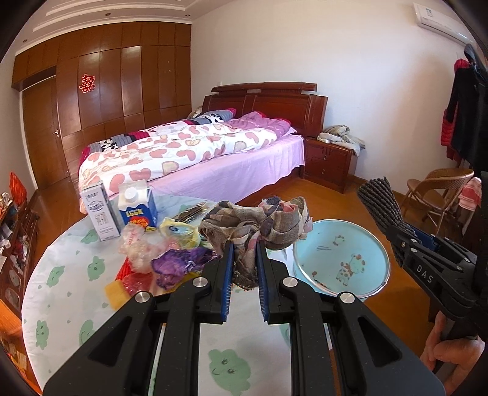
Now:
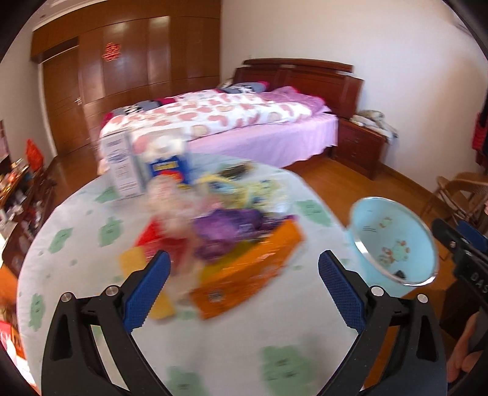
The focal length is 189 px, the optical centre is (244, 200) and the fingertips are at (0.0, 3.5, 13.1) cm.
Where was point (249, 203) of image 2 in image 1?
[198, 242]
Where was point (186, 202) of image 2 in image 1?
[148, 246]
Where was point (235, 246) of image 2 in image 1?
[185, 277]
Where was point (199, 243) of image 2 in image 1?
[157, 277]
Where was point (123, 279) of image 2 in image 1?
[109, 304]
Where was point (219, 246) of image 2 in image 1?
[170, 278]
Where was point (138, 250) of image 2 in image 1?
[119, 282]
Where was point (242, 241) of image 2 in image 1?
[190, 273]
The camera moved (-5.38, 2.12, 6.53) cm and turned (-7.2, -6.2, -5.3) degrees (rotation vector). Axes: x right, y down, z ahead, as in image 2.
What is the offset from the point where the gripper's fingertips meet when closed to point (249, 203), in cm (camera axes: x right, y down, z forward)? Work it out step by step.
In image 1: (198, 242)
Lens distortion: small
Without the rotation = (198, 242) rotated by (7.2, 6.2, 5.3) degrees = (217, 214)
Disparity in x = 217 - 249 = -32 px
Pixels from centre = 217 - 244 = -27 px
Depth = (focal length * move right - pixels from centre * move ahead) / disparity = (189 * (-5.38) - (-27) * 6.53) / (-32) = (-1016.82 - (-176.31)) / (-32) = -840.51 / (-32) = 26.3 cm
Right of the camera = (x - centre x) * depth / focal length = (249 - 244) * 26.3 / 189 = 0.7 cm
Down from the camera = (y - centre y) * depth / focal length = (203 - 200) * 26.3 / 189 = 0.4 cm
Offset = (right, down, depth) - fingertips = (0.7, 0.4, 26.3) - (0.0, 3.5, 13.1) = (0.7, -3.1, 13.2) cm
Is that point where the fingertips would close? no
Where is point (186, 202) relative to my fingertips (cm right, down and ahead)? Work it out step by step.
In image 1: (148, 246)
Lens distortion: too large to triangulate
Depth: about 20.3 cm
Right of the camera: about -6.5 cm
Down from the camera: about 0.2 cm
Offset = (right, down, depth) - fingertips = (-6.5, 0.2, 20.3) - (0.0, 3.5, 13.1) = (-6.5, -3.3, 7.2) cm
Is that point where the fingertips would close? no
